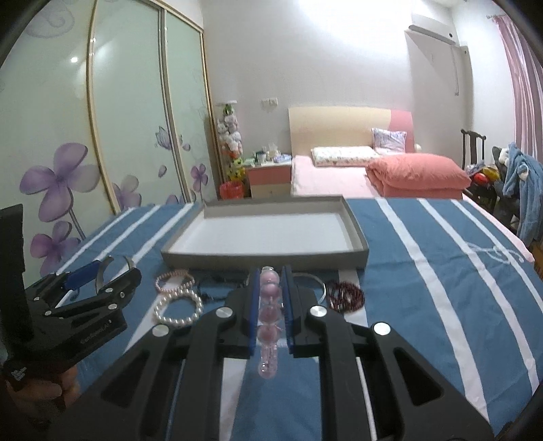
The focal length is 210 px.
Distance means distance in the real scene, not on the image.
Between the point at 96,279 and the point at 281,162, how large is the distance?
202.8 cm

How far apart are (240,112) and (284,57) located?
0.832 meters

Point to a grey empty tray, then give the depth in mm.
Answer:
(265, 256), 281 mm

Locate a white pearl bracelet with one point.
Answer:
(176,319)

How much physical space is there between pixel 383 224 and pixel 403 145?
6.919ft

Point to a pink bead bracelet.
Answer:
(270, 299)

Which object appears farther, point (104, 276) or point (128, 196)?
point (128, 196)

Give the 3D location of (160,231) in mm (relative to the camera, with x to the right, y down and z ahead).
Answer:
(-262, 24, 448)

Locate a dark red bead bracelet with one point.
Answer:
[346, 299]

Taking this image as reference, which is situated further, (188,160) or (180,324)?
(188,160)

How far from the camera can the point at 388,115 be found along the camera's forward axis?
6.018ft

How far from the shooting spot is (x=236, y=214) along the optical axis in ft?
1.547

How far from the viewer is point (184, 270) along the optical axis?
316 millimetres

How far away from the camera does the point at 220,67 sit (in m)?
1.866

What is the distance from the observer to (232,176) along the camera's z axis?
2.250m

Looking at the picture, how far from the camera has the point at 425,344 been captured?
0.150 m

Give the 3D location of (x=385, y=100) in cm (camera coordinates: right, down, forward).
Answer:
(130.8, -136.8, 181.4)

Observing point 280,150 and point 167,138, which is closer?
point 167,138

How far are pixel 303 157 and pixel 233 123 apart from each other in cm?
84.3

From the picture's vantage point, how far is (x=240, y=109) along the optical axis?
2.091 meters

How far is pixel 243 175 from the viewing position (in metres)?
2.227
